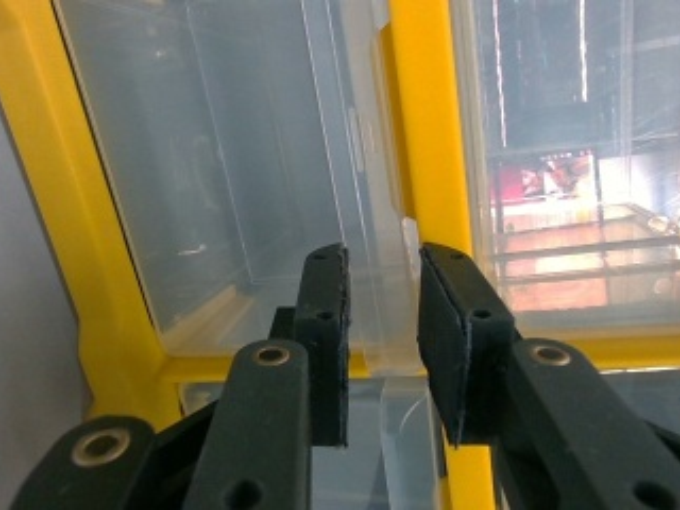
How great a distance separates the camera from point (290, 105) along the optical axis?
0.307 feet

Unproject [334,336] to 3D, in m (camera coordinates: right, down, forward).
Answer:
(-0.001, 0.013, 0.072)

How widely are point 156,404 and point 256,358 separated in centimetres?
7.7

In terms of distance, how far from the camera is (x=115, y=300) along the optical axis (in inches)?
4.53

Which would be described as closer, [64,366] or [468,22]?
[468,22]

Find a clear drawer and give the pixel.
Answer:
(247, 160)

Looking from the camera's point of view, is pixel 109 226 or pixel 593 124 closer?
pixel 593 124

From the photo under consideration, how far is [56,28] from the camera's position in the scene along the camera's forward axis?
0.103 m

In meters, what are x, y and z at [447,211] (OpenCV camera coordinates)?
(0.021, -0.008, 0.089)

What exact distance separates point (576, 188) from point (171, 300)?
9.9 cm

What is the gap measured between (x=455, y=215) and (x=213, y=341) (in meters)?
0.072

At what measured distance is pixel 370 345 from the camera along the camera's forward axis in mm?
97

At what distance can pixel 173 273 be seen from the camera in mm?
117

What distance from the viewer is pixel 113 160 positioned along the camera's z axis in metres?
0.109

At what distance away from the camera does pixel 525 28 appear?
0.272ft

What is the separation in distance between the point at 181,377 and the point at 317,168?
6.8 centimetres

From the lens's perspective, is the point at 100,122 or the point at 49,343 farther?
the point at 49,343

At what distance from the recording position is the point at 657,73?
81mm
